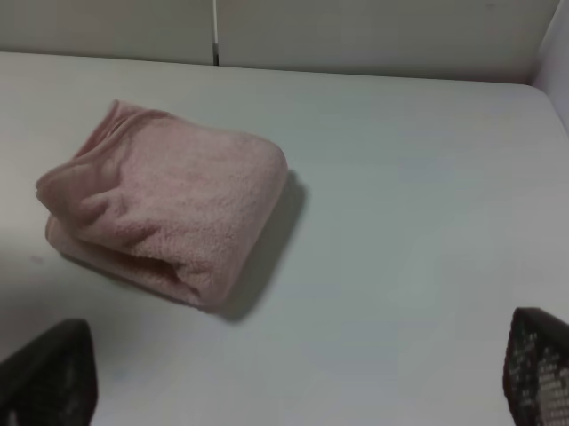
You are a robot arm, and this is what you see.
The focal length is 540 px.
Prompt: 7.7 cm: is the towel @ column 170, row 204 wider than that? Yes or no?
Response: Yes

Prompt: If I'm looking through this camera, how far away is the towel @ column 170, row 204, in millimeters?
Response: Around 434 mm

